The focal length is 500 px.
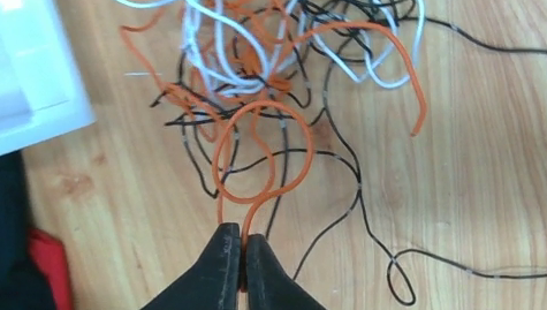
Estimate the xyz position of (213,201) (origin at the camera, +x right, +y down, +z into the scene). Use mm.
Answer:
(-36, 27, 290)

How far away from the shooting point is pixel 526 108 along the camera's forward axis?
8.78 inches

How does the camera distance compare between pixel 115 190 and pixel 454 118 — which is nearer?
pixel 454 118

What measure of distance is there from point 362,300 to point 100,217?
174 mm

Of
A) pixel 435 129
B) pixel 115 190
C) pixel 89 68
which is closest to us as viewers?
pixel 435 129

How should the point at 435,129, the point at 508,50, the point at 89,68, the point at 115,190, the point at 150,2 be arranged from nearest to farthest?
the point at 508,50
the point at 435,129
the point at 150,2
the point at 89,68
the point at 115,190

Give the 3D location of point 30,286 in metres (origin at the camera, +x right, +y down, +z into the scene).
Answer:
(-0.170, 0.091, 0.332)

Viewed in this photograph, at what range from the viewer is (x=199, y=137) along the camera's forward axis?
277mm

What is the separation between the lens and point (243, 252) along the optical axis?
0.124 meters

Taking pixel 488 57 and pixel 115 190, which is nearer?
pixel 488 57

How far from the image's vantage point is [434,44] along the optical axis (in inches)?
8.87

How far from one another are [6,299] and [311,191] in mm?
238

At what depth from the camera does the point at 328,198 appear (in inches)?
10.48

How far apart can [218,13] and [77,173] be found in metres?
0.147

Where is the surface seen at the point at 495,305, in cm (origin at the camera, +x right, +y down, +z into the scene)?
(11.4, 7.8, 25.8)

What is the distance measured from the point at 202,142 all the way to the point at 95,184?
0.086 meters

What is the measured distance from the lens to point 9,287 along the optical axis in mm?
330

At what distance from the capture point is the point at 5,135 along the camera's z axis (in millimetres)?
240

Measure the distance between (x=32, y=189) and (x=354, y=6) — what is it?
0.796 ft

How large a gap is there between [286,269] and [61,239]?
0.538 ft

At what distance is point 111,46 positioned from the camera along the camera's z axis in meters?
0.275

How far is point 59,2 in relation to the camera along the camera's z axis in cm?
27.5

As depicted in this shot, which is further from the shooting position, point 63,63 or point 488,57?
point 63,63
